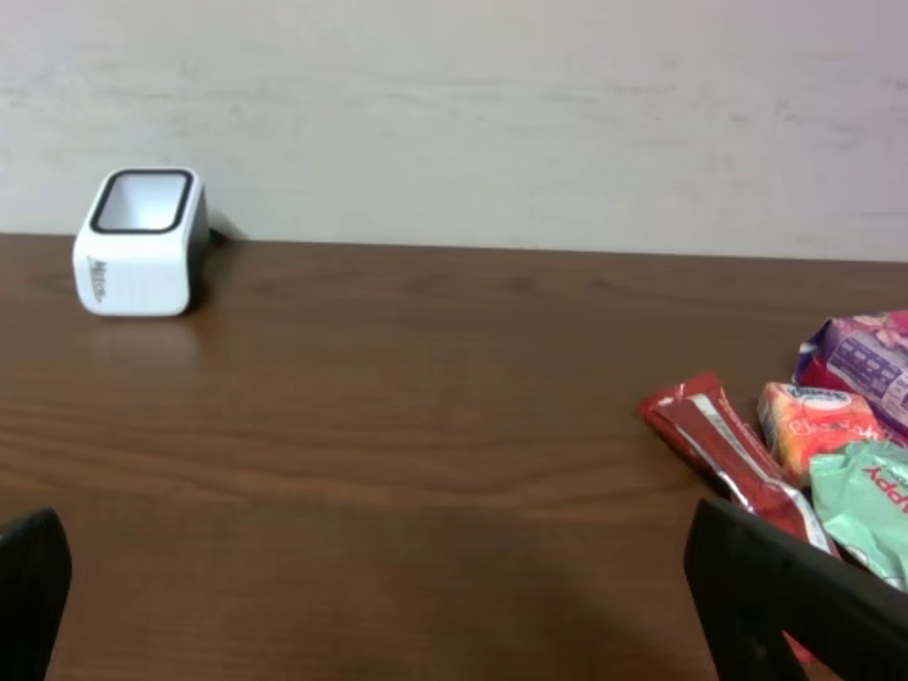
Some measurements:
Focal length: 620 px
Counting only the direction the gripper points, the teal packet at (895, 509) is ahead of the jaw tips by 14.0 centimetres.
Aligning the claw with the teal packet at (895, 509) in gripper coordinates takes 22.9 centimetres to the right and 10.7 centimetres down.
